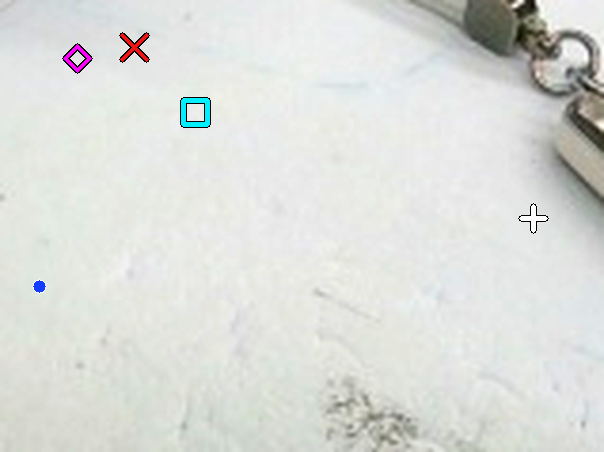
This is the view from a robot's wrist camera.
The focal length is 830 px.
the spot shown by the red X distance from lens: 9.5 in
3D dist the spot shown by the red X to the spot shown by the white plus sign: 4.8 in
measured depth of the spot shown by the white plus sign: 7.9 in
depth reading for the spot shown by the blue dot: 7.2 in
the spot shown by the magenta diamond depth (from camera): 9.4 in
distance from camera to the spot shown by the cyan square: 8.8 in
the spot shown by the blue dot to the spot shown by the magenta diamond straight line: 3.3 in
